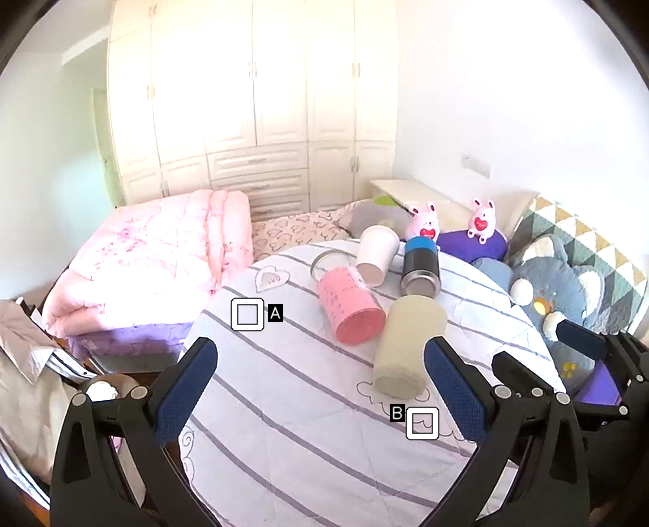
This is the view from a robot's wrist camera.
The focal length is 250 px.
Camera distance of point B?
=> about 8.1 in
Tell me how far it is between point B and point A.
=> about 10.6 in
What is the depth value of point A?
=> about 13.6 in
